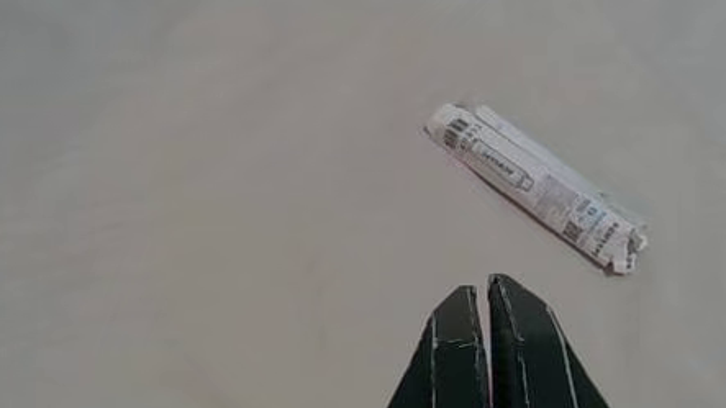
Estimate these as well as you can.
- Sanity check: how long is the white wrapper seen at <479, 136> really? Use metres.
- about 0.147 metres
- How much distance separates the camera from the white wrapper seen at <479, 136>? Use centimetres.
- about 39.5 centimetres
